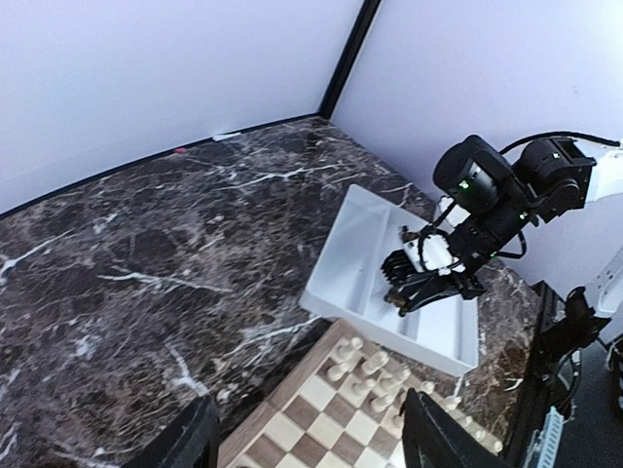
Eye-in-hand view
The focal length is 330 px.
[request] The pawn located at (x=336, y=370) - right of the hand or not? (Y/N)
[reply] Y
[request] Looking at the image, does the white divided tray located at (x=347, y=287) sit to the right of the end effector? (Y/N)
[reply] Y
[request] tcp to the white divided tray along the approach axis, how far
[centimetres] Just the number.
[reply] 33.6
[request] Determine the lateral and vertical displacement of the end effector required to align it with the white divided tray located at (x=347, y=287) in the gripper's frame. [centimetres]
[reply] right by 5.8, down by 16.9
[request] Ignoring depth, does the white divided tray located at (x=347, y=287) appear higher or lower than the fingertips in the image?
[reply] higher
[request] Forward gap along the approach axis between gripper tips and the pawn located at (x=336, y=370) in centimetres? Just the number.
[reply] 19.1
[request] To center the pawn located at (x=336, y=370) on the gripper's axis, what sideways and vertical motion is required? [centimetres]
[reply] right by 3.3, down by 18.6
